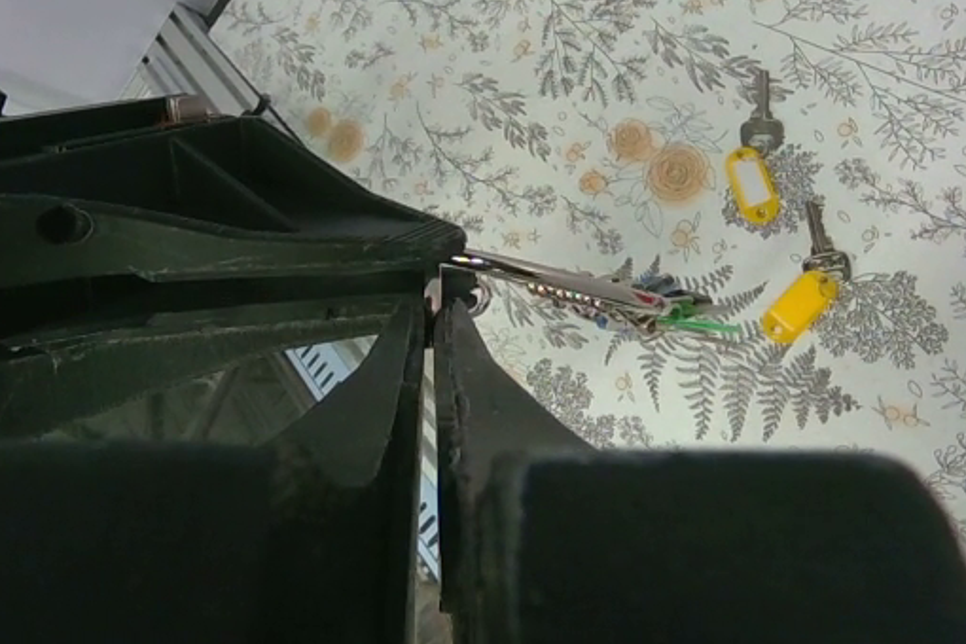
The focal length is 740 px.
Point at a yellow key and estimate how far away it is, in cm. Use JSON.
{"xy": [805, 300], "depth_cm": 42.3}
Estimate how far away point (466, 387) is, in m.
0.095
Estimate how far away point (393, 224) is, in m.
0.160
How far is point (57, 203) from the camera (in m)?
0.144
